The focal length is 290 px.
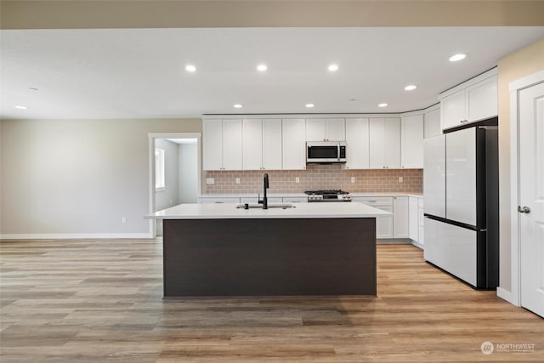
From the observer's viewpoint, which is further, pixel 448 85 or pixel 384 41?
pixel 448 85

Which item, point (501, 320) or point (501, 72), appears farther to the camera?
point (501, 72)

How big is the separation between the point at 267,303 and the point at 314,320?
21.4 inches

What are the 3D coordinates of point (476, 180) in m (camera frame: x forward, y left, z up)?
(3.14, -2.18, 0.01)

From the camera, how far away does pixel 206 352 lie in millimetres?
2057

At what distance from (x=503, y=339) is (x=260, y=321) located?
6.04 feet

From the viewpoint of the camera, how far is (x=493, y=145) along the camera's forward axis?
10.2 feet

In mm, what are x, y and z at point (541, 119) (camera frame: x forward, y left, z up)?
(2512, -2296, 530)

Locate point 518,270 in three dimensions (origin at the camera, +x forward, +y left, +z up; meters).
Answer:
(2.72, -2.28, -0.83)

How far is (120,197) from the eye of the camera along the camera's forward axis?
5922 mm

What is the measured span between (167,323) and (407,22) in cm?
315

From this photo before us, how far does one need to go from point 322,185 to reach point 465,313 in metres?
3.47

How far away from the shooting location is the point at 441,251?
3768 mm

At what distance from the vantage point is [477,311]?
265 centimetres

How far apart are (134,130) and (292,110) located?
321 centimetres

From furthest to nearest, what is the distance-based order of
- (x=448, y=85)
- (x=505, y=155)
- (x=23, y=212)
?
(x=23, y=212) → (x=448, y=85) → (x=505, y=155)

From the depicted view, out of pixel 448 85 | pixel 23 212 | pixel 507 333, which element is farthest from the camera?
pixel 23 212

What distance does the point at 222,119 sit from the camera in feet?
18.0

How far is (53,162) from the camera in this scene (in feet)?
19.4

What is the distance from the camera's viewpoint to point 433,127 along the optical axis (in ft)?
16.1

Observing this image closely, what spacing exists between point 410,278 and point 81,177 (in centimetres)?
613

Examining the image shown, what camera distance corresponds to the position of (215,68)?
3154mm
